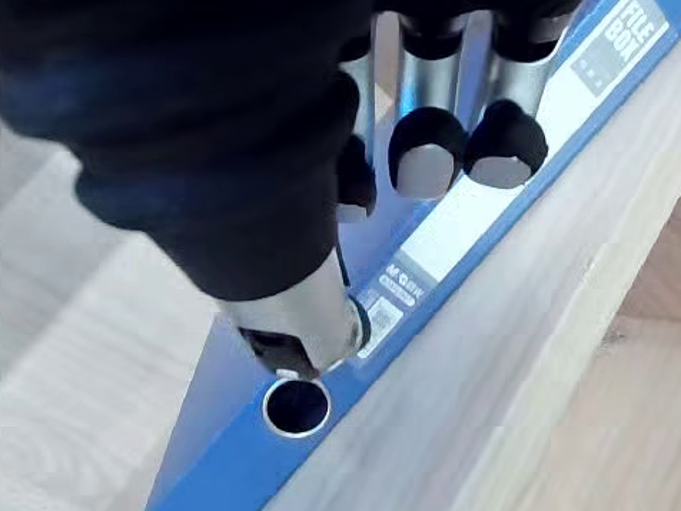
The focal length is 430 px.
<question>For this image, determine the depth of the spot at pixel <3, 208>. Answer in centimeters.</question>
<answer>38.2 centimeters</answer>
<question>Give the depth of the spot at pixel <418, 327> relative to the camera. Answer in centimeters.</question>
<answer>17.0 centimeters</answer>
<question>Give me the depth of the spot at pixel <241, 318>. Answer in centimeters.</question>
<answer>8.5 centimeters</answer>
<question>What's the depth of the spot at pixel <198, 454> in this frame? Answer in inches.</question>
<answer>6.8 inches</answer>
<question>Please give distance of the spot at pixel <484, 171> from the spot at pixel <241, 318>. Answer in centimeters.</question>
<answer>7.7 centimeters</answer>
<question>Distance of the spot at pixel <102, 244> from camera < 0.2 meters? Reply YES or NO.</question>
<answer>NO</answer>
